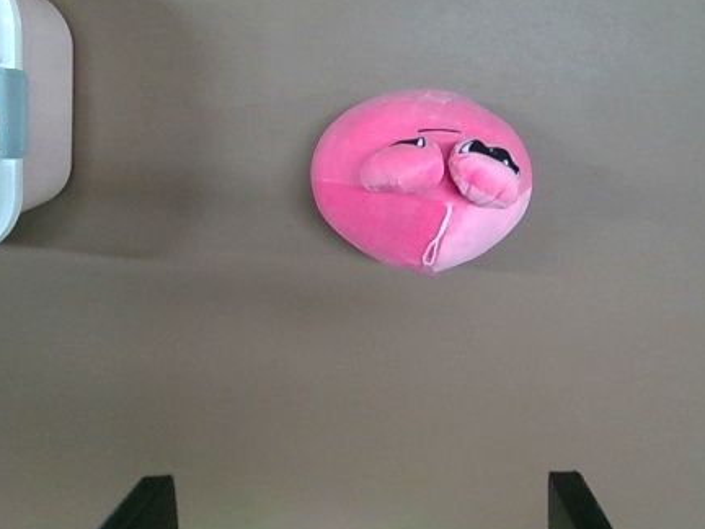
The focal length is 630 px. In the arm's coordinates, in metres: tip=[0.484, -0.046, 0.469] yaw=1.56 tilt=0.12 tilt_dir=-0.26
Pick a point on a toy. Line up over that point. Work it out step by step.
Toy: pixel (423, 180)
Spot straight below the gripper: (399, 232)
Error right in the image ≈ 0.019 m
Error up in the image ≈ 0.046 m
Image right, in the arm's axes = (cos(yaw), sin(yaw)) = (cos(1.56), sin(1.56)) = (0.011, 1.000)
Image up, in the arm's axes = (-sin(yaw), cos(yaw)) = (-1.000, 0.011)
Move = error right × image right + error up × image up = 0.019 × (0.011, 1.000) + 0.046 × (-1.000, 0.011) = (-0.046, 0.020) m
New position = tip + move = (0.484, -0.046) + (-0.046, 0.020) = (0.438, -0.026) m
Distance to move = √((-0.046)² + 0.020²) = 0.050 m
Lined up to begin with (within 0.02 m)? 0.050 ≥ 0.02, so no
